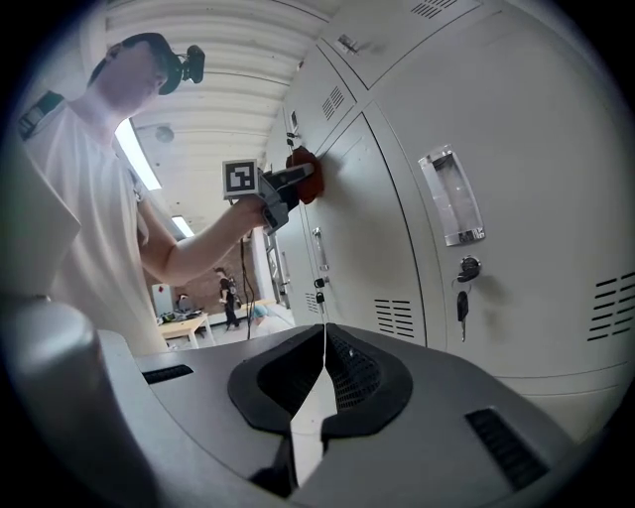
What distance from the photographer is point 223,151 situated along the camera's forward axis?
5.698ft

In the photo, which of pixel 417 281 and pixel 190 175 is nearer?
pixel 417 281

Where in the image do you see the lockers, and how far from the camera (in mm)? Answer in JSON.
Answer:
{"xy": [398, 227], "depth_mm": 189}

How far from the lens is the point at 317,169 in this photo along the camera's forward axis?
0.32m

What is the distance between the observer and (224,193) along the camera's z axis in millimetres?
231

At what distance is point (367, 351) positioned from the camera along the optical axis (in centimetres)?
6.8

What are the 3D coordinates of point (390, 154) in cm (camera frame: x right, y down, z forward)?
(9.9, -13.8, 17.7)

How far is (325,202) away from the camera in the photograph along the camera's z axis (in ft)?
1.07

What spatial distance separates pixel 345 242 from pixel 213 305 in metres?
5.12

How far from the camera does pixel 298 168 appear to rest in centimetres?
28.9

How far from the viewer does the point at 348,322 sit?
0.31 meters

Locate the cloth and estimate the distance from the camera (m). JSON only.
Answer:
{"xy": [311, 187], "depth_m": 0.326}

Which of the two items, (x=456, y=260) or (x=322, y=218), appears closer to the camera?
(x=456, y=260)

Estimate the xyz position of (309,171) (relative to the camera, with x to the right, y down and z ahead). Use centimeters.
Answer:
(-2.3, -17.9, 30.5)

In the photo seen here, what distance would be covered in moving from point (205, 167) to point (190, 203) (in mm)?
1264

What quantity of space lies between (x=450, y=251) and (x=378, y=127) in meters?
0.20

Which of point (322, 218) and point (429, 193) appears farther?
point (322, 218)

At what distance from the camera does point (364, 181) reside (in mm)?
226

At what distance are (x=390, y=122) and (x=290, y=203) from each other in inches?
10.26
